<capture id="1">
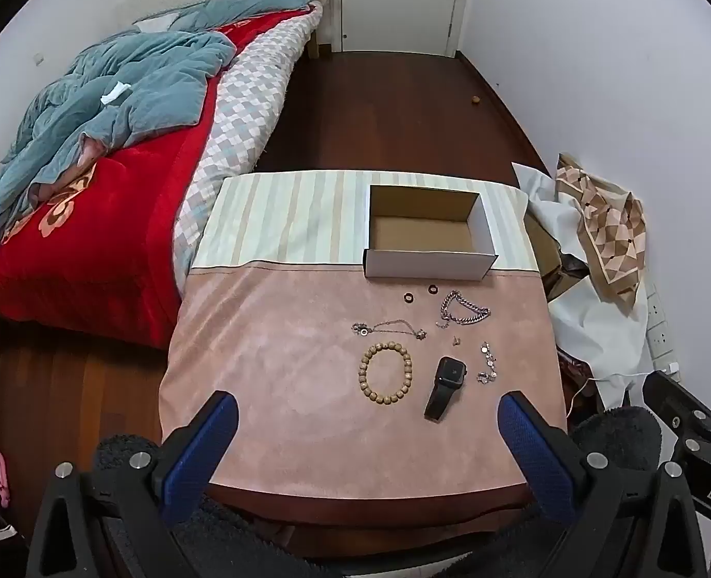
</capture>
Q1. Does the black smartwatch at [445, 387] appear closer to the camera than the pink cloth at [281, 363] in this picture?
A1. yes

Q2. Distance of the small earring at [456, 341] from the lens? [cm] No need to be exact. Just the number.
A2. 41

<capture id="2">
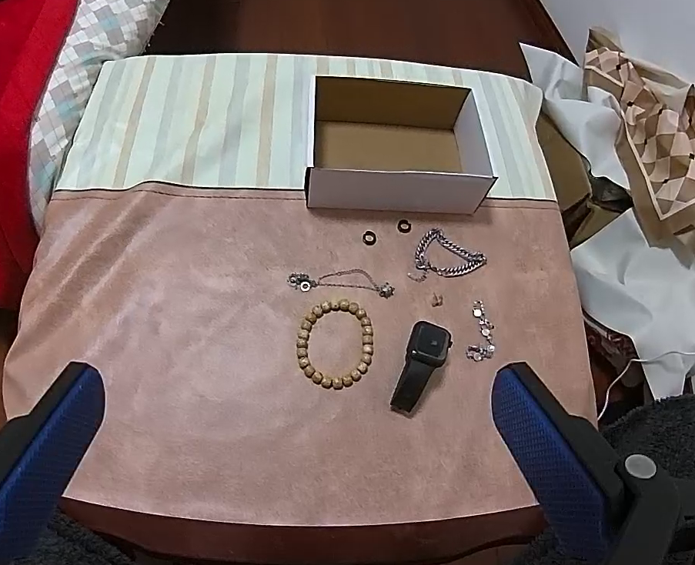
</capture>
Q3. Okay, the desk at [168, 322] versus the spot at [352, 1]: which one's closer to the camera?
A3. desk at [168, 322]

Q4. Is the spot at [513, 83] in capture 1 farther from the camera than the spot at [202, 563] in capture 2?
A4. yes

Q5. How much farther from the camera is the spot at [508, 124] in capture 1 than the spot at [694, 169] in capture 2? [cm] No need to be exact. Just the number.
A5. 70

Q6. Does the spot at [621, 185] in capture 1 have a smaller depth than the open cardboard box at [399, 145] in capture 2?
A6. no

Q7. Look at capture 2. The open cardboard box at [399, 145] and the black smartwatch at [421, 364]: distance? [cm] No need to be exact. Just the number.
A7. 26

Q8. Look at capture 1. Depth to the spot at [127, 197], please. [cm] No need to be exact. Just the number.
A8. 48

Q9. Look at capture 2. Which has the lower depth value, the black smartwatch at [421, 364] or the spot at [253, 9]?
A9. black smartwatch at [421, 364]

